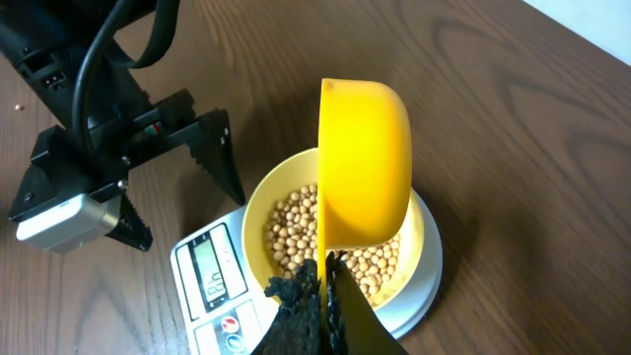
**Find the depth of the bowl at (258, 197). (in inches)**
9.0

**What distance is there between the beans at (296, 232) and the scoop at (363, 162) in inches?**
6.1

**The spot at (566, 116) and the bowl at (258, 197): distance in inches?**
11.9

**How far from the spot at (443, 170) is the spot at (613, 75) in inches?**
8.0

**Tell me whether the scoop at (363, 162) is closer to the camera than the beans at (296, 232). (Y/N)**
Y

**How far does the spot at (596, 81) lie from the point of view of this shot in inches?**
12.6

**Ranking the spot at (566, 116) and the spot at (383, 261) by distance from the camera, which comes out farther?**
spot at (566, 116)

